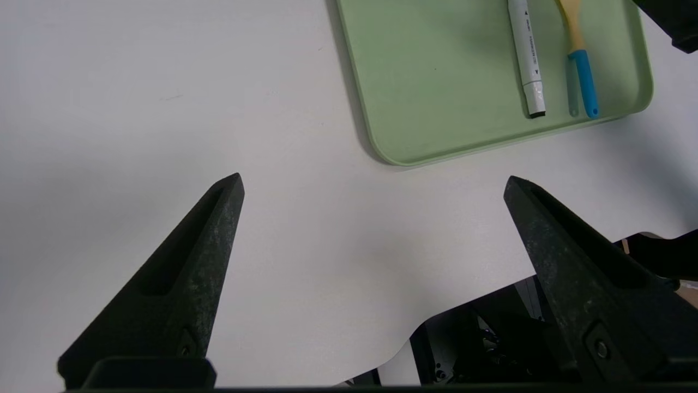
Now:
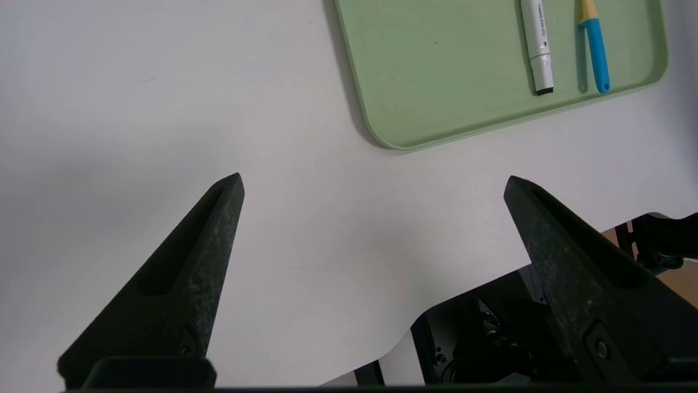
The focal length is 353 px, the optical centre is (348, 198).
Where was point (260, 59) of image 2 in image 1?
[273, 79]
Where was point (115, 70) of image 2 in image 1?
[142, 86]
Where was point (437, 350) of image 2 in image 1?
[437, 366]
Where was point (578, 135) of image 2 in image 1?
[570, 157]
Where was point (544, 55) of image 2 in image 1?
[536, 82]
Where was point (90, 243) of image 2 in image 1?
[108, 244]
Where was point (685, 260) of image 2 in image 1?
[681, 283]
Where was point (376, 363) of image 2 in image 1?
[375, 373]
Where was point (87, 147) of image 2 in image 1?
[112, 154]
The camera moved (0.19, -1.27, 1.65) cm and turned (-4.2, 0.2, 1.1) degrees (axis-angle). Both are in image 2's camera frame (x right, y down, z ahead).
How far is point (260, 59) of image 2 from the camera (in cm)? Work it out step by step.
Same point in image 1: (273, 79)
Lens distortion: small
Without the rotation = (273, 79) rotated by (4.2, -0.2, -1.1) degrees = (267, 51)
Disparity in y = 51 - 59 = -8 px, too small to triangulate
Depth by eye ≈ 26.7 cm
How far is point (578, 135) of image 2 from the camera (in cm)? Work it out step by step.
Same point in image 1: (570, 157)
Lens distortion: small
Without the rotation = (570, 157) rotated by (4.2, -0.2, -1.1) degrees = (570, 126)
Disparity in y = 126 - 135 = -9 px, too small to triangulate
Depth by eye ≈ 36.8 cm
